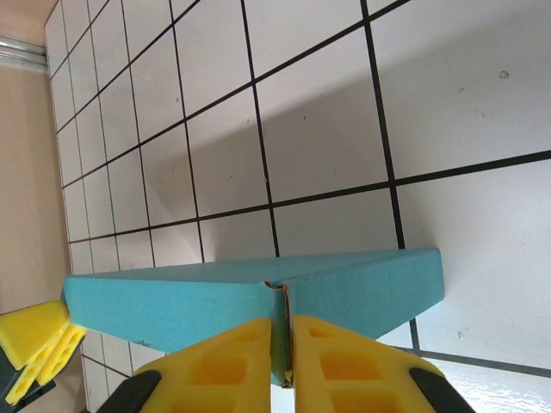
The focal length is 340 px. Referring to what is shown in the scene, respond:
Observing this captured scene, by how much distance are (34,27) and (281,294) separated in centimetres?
77.8

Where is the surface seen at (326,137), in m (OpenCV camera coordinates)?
(0.035, -0.049, 0.229)

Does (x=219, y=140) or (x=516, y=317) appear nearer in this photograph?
(x=516, y=317)

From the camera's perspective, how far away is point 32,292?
643 mm

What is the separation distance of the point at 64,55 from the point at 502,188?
65.6 cm

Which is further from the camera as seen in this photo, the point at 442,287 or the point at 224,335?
the point at 442,287

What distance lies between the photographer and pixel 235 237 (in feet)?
0.98

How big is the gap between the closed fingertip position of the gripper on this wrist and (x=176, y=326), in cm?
5.2

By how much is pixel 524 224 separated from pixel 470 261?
31mm

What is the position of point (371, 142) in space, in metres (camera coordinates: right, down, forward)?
(0.059, -0.041, 0.208)

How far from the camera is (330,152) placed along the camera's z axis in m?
0.23

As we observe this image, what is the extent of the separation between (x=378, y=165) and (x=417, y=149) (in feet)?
0.08

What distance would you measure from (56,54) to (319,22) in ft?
1.85

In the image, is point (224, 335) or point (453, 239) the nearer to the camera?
point (224, 335)

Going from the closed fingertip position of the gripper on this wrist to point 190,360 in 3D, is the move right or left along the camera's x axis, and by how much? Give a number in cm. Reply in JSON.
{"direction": "left", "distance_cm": 1.9}

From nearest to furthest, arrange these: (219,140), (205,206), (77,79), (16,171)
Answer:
(219,140) < (205,206) < (77,79) < (16,171)

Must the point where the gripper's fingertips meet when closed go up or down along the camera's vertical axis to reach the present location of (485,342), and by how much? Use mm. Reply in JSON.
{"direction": "down", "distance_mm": 33}

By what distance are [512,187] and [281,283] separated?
0.13m

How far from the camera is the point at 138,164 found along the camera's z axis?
16.22 inches

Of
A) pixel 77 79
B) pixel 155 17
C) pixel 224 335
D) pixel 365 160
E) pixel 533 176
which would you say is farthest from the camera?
pixel 77 79

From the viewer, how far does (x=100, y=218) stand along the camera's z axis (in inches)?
19.74

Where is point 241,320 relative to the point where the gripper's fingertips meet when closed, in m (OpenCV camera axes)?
(-0.012, -0.002, 0.008)

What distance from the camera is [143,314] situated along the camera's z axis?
14.4 centimetres

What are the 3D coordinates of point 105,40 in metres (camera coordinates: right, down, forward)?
(-0.227, -0.227, 0.451)

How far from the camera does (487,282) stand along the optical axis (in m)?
0.17

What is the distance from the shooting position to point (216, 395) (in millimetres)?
58

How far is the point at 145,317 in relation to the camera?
0.14 metres
